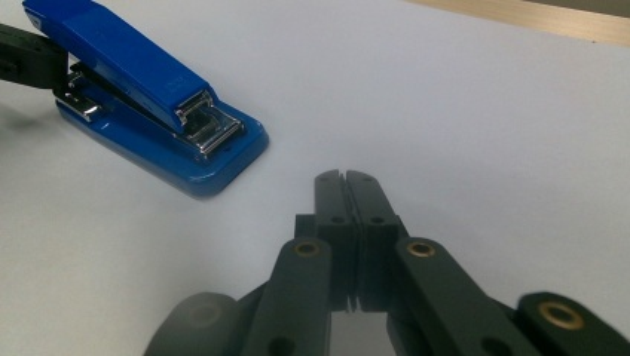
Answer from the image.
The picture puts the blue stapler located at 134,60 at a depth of 0.144 meters.
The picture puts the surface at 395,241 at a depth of 0.074 meters.
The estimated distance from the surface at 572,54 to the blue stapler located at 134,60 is 0.257 meters.
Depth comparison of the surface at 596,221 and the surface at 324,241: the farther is the surface at 596,221.
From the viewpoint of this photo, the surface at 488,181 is 0.146 meters away.
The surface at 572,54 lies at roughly 0.206 meters from the camera.
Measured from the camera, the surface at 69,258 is 0.133 meters away.
